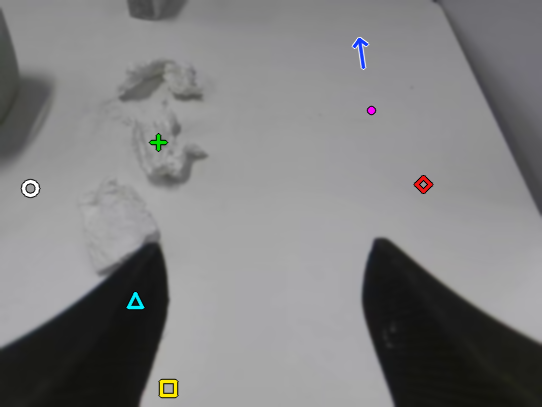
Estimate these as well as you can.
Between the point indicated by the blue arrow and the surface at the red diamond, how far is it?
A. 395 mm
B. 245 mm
B
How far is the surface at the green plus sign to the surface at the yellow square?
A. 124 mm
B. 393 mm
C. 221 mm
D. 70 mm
C
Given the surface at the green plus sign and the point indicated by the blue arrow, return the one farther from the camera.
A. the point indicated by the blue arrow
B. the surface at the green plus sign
A
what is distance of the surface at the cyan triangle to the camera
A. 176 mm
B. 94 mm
B
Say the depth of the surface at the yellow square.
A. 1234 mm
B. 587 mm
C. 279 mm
C
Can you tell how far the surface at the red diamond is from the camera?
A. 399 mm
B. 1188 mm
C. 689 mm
A
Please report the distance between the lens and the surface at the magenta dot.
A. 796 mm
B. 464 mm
B
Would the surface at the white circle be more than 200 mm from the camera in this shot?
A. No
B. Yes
B
